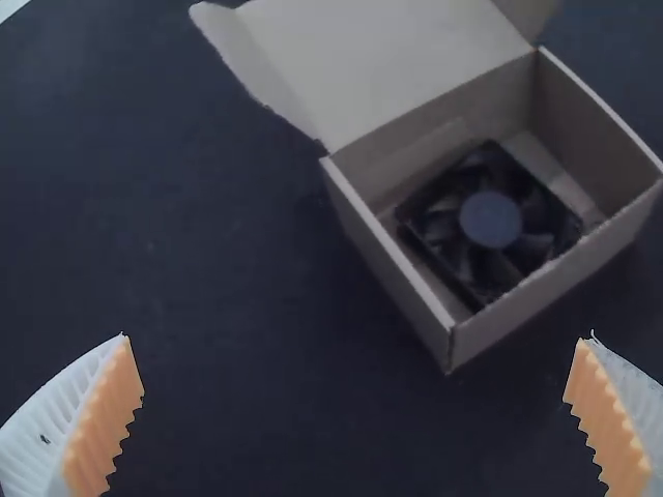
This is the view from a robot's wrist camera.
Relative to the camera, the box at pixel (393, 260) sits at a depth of 30.0 cm.
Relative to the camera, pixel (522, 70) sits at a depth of 36.3 cm.
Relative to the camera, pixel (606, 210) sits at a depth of 38.0 cm.
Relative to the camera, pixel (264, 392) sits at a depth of 35.9 cm.
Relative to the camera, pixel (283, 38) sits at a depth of 34.2 cm.
